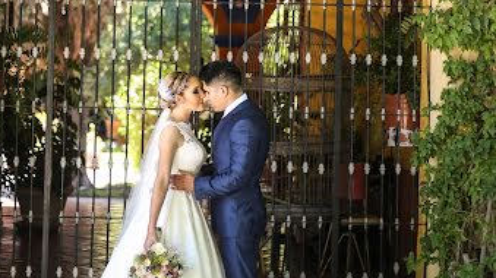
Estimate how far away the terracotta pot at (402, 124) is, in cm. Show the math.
Edge pixels: (399, 93), (399, 147)
Real size ≈ 39.0 cm
Apparent size = 147 - 93 = 54 px
Focal length ≈ 1260 px
Distance = focal length × real size / apparent size = 1260 × 39.0 / 54 = 910.0 cm
